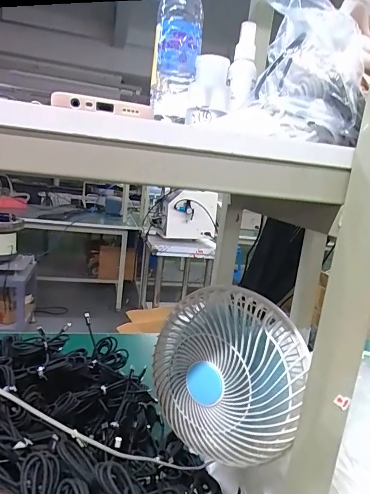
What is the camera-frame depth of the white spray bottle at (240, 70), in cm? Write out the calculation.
Edges: (241, 23), (241, 104)
Real span parallel to the image plane: about 10.6 cm
Span in pixels = 104 - 23 = 81 px
Focal length: about 370 px
Depth = focal length * real span / span in pixels = 370 * 10.6 / 81 = 48.4 cm
